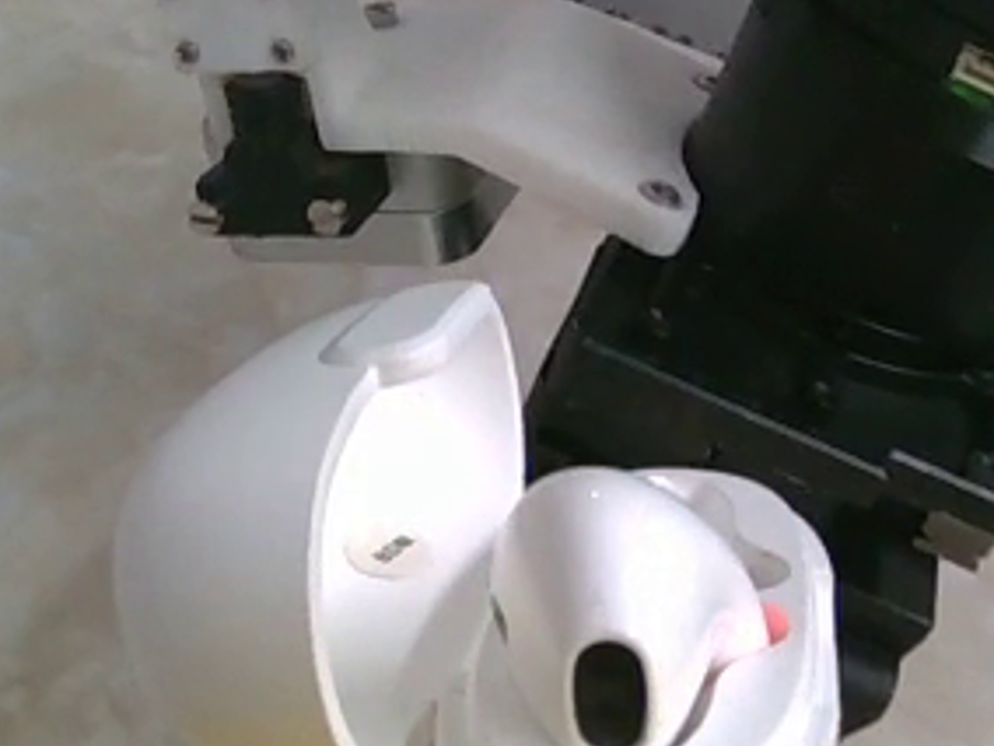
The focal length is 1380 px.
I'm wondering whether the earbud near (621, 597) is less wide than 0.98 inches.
Yes.
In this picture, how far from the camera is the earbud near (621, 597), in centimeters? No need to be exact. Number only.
6
